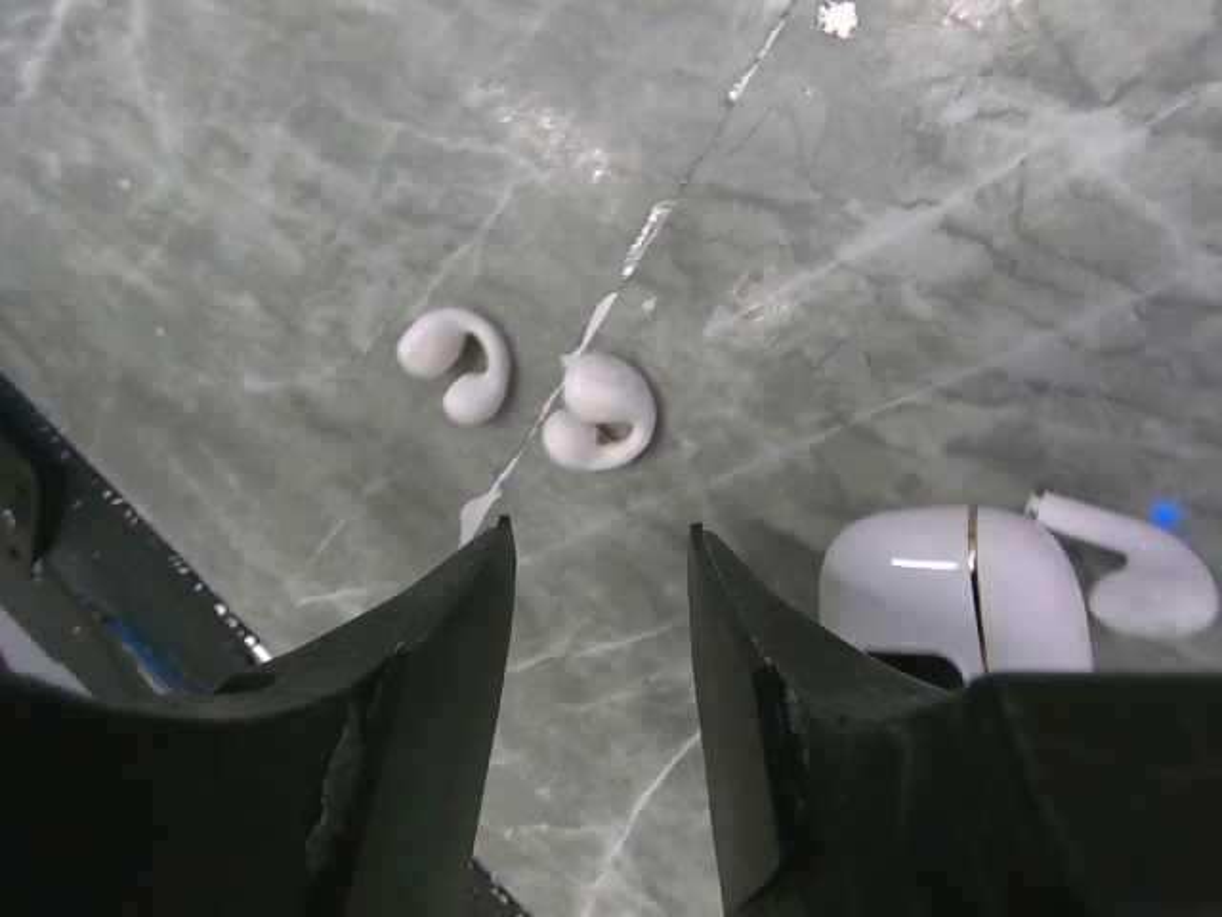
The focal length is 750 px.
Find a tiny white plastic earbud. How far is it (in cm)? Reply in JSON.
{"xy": [430, 344], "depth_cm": 17.4}
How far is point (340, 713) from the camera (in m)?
0.063
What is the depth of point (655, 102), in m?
0.144
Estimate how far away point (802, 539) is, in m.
0.160
